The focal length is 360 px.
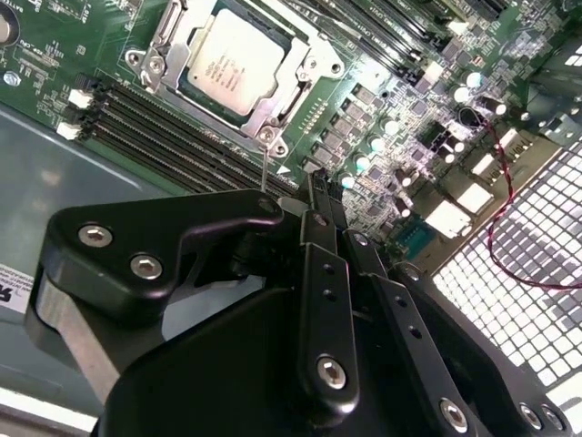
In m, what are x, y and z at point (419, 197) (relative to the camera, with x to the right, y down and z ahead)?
(0.083, -0.012, 0.231)

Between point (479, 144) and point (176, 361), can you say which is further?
point (479, 144)

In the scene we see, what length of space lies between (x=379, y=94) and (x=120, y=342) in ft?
0.610

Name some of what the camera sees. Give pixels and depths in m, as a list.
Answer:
- cpu cover (273, 113): 0.202 m

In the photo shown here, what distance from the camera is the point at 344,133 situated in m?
0.208

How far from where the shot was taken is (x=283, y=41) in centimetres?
18.8

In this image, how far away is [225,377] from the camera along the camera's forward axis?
63 mm

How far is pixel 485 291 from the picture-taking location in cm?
18.5

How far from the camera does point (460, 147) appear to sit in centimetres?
20.8

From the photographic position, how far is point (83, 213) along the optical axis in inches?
2.97

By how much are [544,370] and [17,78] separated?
29.3 centimetres

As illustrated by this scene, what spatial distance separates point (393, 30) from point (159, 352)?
0.618 feet

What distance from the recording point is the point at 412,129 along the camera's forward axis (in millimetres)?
215

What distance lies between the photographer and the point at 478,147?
0.216 m

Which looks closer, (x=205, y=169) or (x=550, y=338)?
(x=550, y=338)

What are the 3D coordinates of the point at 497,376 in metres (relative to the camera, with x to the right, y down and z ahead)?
(0.050, 0.039, 0.086)

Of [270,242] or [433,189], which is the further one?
[433,189]
